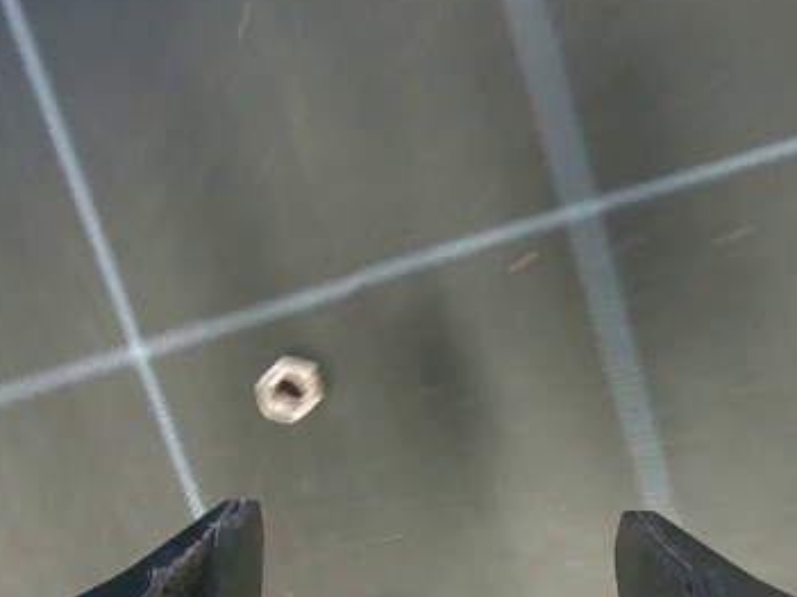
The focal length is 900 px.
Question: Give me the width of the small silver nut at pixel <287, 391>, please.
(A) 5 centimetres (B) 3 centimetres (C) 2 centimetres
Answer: C

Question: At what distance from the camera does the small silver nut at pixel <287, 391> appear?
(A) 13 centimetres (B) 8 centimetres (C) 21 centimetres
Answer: C

